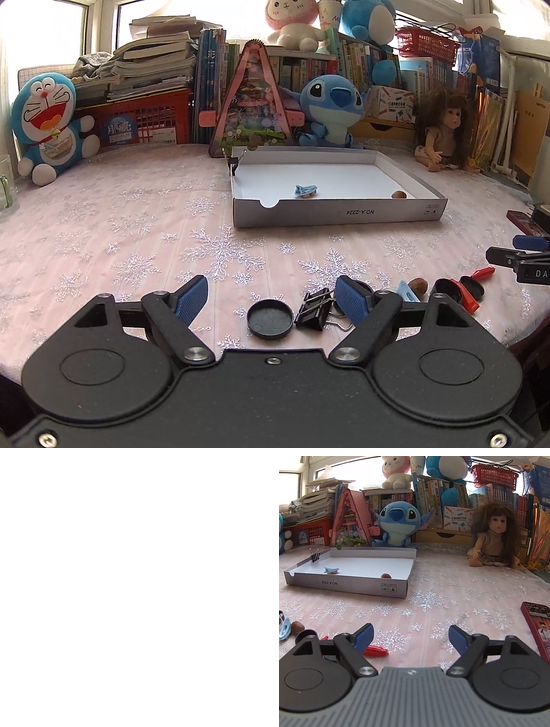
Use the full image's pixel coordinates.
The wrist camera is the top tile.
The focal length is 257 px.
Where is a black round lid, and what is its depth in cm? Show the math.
Location: (271, 318)
Opposite edges: (246, 319), (293, 319)
Apparent span = 293 - 246 = 47 px
Actual span ≈ 3.4 cm
Depth = focal length * actual span / apparent span = 257 * 3.4 / 47 = 18.6 cm
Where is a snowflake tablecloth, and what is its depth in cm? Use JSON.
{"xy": [103, 241], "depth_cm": 24.4}
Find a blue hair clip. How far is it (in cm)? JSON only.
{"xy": [305, 191], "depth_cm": 35.3}
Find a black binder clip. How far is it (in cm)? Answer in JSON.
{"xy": [235, 162], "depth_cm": 37.9}
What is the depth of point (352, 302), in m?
0.11
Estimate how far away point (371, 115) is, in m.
0.63
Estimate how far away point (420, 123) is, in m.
0.59
